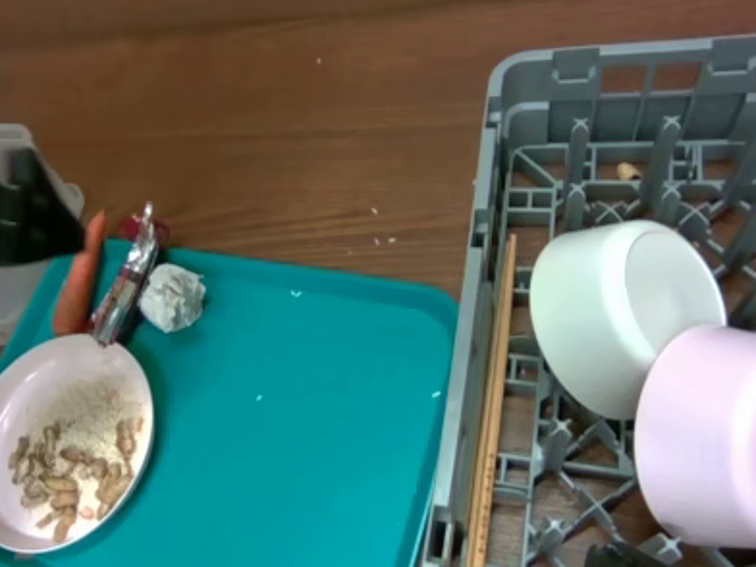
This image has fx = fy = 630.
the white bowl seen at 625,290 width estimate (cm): 10.6
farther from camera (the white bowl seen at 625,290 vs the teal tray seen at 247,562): teal tray
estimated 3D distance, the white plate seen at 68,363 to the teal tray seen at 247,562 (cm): 24.6
